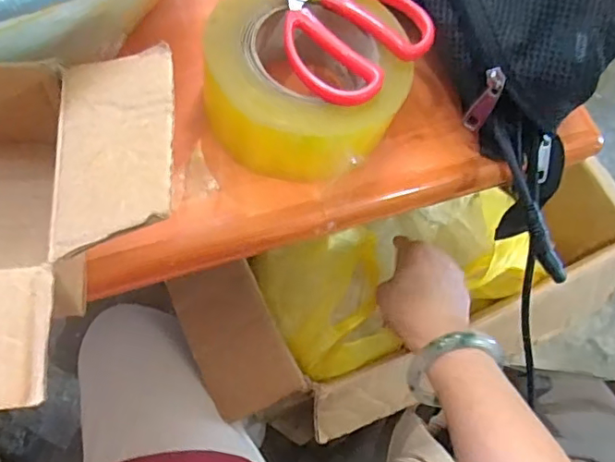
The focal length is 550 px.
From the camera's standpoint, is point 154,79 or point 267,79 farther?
point 267,79

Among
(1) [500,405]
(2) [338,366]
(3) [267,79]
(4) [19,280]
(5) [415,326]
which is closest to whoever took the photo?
(4) [19,280]

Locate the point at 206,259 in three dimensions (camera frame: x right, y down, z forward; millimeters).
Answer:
(-61, 17, 325)

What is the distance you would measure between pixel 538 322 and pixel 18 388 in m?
0.483

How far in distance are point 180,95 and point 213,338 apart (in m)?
0.213

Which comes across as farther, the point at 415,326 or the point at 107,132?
the point at 415,326

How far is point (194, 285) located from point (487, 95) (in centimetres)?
28.1

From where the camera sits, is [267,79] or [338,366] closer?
[267,79]

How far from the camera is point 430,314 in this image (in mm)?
412

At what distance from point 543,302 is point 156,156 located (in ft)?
1.434

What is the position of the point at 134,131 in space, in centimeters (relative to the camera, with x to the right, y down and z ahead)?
(-7.9, -4.5, 24.6)

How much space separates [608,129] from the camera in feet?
4.258

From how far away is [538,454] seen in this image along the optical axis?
1.100 ft

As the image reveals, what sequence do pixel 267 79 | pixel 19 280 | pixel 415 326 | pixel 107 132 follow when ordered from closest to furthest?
pixel 19 280
pixel 107 132
pixel 267 79
pixel 415 326

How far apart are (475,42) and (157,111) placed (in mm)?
202

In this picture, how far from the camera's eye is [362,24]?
33.9 centimetres

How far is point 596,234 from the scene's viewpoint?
0.599 metres

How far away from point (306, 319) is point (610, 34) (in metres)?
0.301

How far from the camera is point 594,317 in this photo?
1.127m

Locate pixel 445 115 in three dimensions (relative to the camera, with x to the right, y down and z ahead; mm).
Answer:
(96, -81, 393)

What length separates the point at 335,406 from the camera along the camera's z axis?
1.525 feet

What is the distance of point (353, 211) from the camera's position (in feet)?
1.144

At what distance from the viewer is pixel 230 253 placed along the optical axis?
329mm
